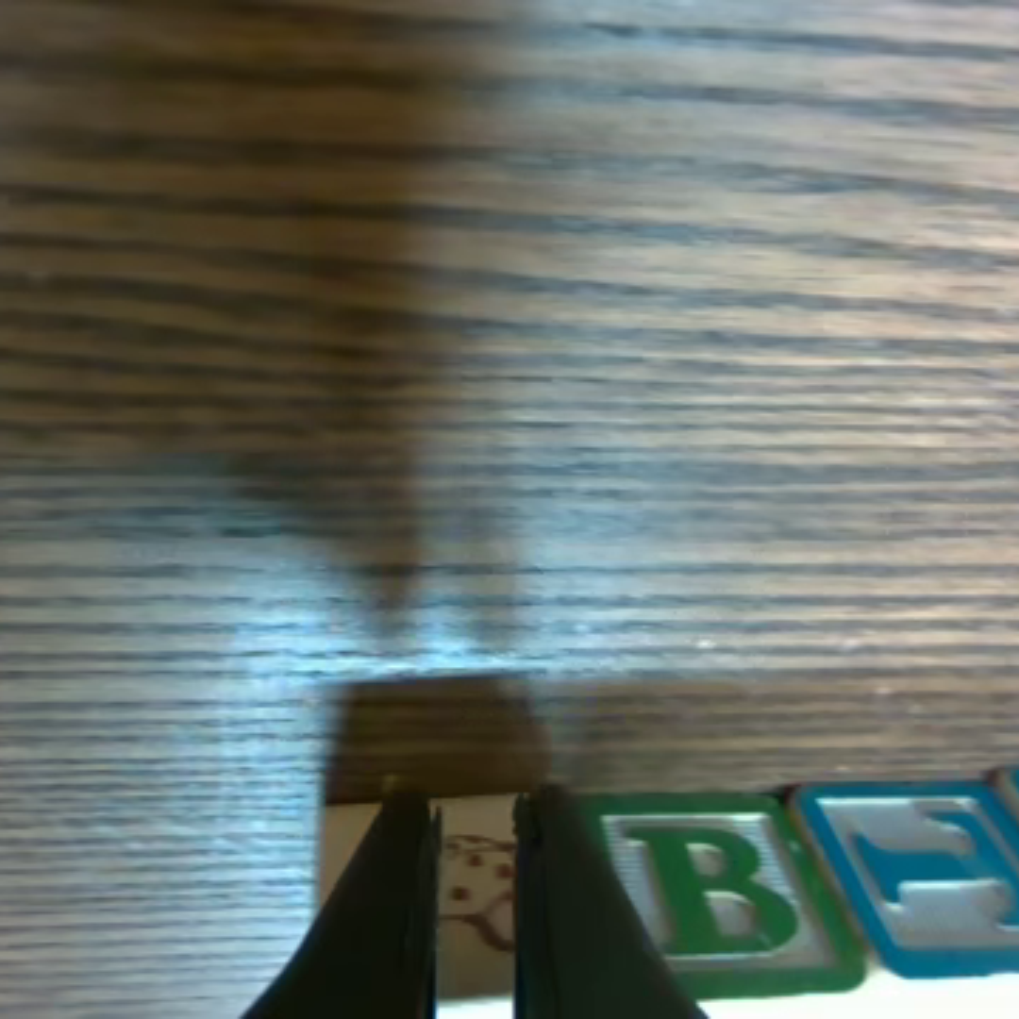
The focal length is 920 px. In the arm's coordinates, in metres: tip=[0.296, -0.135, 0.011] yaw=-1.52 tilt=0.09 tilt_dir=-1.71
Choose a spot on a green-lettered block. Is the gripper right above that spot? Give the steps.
Green-lettered block: at (709, 853)
Where the gripper would land: (443, 709)
Offset right in the image ≈ 0.033 m
Offset up in the image ≈ -0.018 m
Image right, in the arm's axes = (cos(yaw), sin(yaw)) = (cos(-1.52), sin(-1.52)) = (0.051, -0.999)
Image up, in the arm's axes = (-sin(yaw), cos(yaw)) = (0.999, 0.051)
Move = offset right × image right + offset up × image up = 0.033 × (0.051, -0.999) + (-0.018) × (0.999, 0.051) = (-0.016, -0.034) m
Goal = tip + move = (0.296, -0.135) + (-0.016, -0.034) = (0.280, -0.169) m
Length of the move = √((-0.016)² + (-0.034)²) = 0.038 m
Lined up (within 0.02 m)? 0.038 ≥ 0.02, so no
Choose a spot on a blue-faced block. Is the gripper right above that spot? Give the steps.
Blue-faced block: at (966, 910)
Where the gripper would land: (443, 709)
Offset right in the image ≈ 0.061 m
Offset up in the image ≈ -0.018 m
Image right, in the arm's axes = (cos(yaw), sin(yaw)) = (cos(-1.52), sin(-1.52)) = (0.051, -0.999)
Image up, in the arm's axes = (-sin(yaw), cos(yaw)) = (0.999, 0.051)
Move = offset right × image right + offset up × image up = 0.061 × (0.051, -0.999) + (-0.018) × (0.999, 0.051) = (-0.015, -0.062) m
Goal = tip + move = (0.296, -0.135) + (-0.015, -0.062) = (0.281, -0.197) m
Length of the move = √((-0.015)² + (-0.062)²) = 0.064 m
Lined up (within 0.02 m)? 0.064 ≥ 0.02, so no
